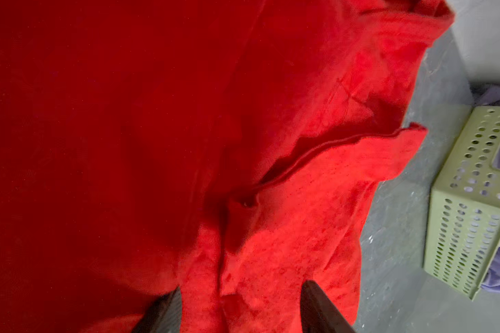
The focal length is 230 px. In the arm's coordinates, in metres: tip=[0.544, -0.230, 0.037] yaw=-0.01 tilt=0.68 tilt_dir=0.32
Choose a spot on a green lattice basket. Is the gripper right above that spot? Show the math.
Green lattice basket: pixel (476, 192)
Where the gripper would land: (218, 281)
Offset right in the image ≈ 0.381 m
Offset up in the image ≈ -0.034 m (as if seen from straight overhead; perspective puts the point's pixel above the landing spot)
Image right, in the arm's axes = (cos(yaw), sin(yaw)) = (cos(-0.01), sin(-0.01)) = (1.000, -0.010)
Image up, in the arm's axes = (-sin(yaw), cos(yaw)) = (0.010, 1.000)
Move = offset right * image right + offset up * image up = 0.381 * (1.000, -0.010) + (-0.034) * (0.010, 1.000) = (0.381, -0.038) m
Goal = tip + move = (0.544, -0.230) + (0.381, -0.038) = (0.925, -0.268) m
Length of the move = sqrt(0.381^2 + (-0.038)^2) = 0.383 m
Lined up (within 0.02 m)? 0.383 >= 0.02, so no
